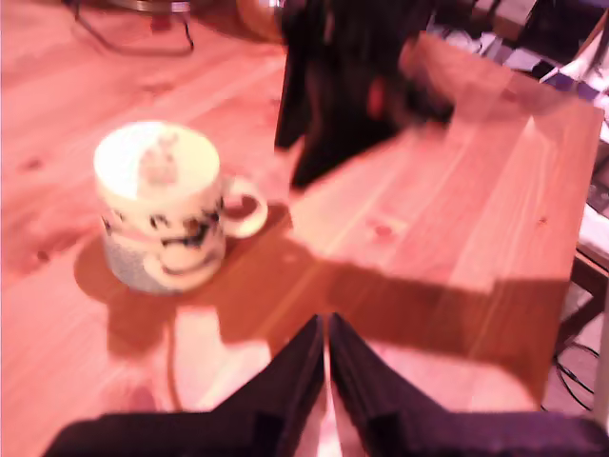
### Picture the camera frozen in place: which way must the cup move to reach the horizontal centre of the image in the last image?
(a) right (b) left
a

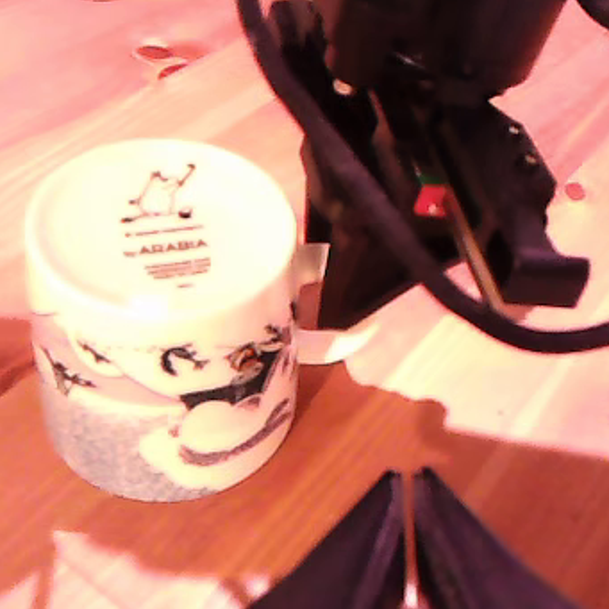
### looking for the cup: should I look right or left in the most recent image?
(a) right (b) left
b

